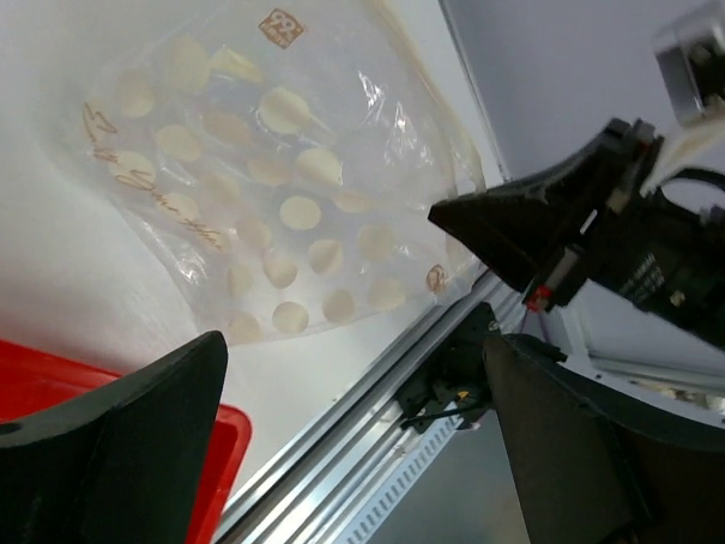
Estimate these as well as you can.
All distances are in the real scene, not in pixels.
[request] Length of the straight line joining the spot at (189, 186) and the spot at (145, 446)?
[reply] 354 mm
[request] quick q: the spot at (291, 306) farther from cam than the spot at (145, 446)? Yes or no?
[reply] yes
[request] Could you check which is nearer to the camera, the spot at (189, 186) or the spot at (639, 37)?
[reply] the spot at (189, 186)
